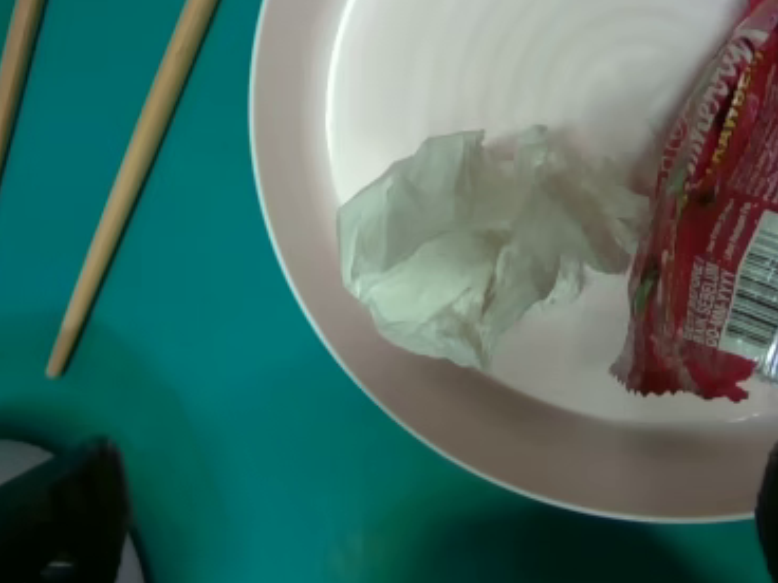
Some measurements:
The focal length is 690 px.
[request] Which way would a fan aimed from the white tissue at (476, 229) at the red wrapper at (745, 262) push the air, right or left as seen by the camera?
[reply] right
[request] To wedge a folded napkin into the gap between the white tissue at (476, 229) and the red wrapper at (745, 262), which side of the red wrapper at (745, 262) should it go against, from the camera's view: left or right?
[reply] left
